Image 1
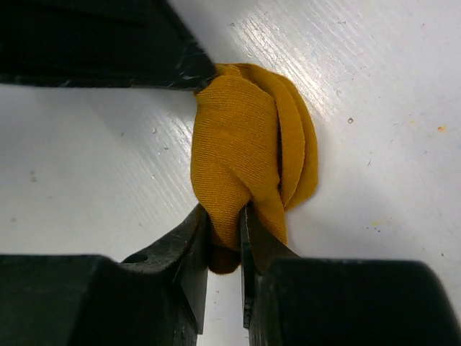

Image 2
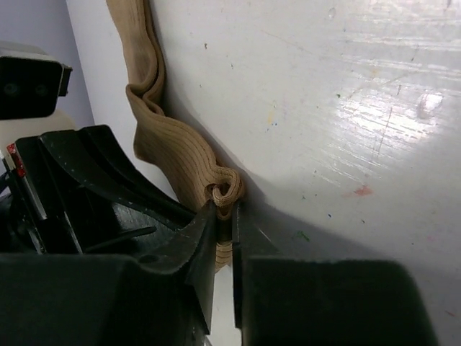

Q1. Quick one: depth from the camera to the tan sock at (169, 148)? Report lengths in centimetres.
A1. around 17.6cm

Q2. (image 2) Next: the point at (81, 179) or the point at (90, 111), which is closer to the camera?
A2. the point at (81, 179)

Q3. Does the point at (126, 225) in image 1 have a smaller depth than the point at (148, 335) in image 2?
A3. no

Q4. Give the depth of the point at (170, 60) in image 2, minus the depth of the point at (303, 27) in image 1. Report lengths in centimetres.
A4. 2.9cm

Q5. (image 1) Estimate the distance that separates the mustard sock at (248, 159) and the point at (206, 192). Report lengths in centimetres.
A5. around 2.3cm

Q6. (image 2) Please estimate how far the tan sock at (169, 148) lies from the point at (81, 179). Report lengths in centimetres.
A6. around 5.5cm

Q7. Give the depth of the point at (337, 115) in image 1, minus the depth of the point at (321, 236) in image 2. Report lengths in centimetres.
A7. 4.4cm

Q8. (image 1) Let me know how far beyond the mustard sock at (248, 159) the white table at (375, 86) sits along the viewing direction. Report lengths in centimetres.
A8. around 2.4cm

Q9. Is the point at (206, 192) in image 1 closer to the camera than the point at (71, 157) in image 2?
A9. yes

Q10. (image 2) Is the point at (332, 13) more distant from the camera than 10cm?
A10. no

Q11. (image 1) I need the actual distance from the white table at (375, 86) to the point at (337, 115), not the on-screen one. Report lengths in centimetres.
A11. around 2.3cm

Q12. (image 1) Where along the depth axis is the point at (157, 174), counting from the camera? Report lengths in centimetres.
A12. around 18.3cm

